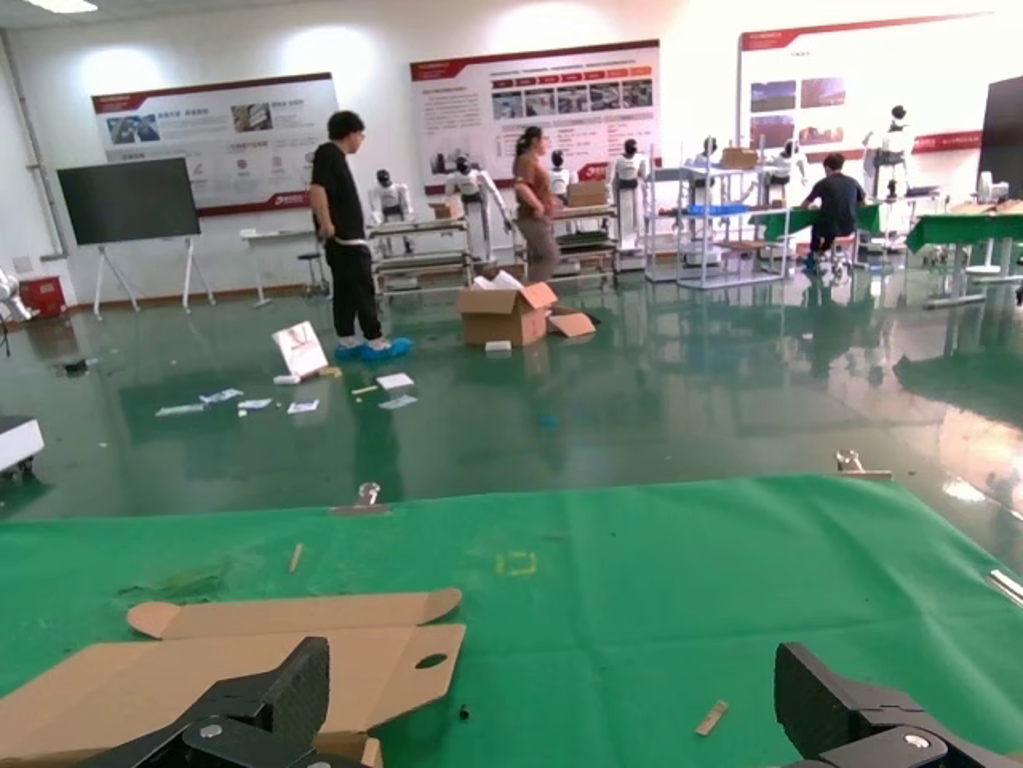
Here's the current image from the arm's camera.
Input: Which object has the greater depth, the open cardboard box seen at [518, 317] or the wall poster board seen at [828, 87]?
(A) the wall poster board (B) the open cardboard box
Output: A
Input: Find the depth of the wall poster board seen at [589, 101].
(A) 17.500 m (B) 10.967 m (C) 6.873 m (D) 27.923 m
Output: C
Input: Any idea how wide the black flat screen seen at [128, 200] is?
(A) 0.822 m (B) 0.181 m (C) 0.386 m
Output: A
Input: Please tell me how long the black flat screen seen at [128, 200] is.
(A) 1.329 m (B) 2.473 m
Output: A
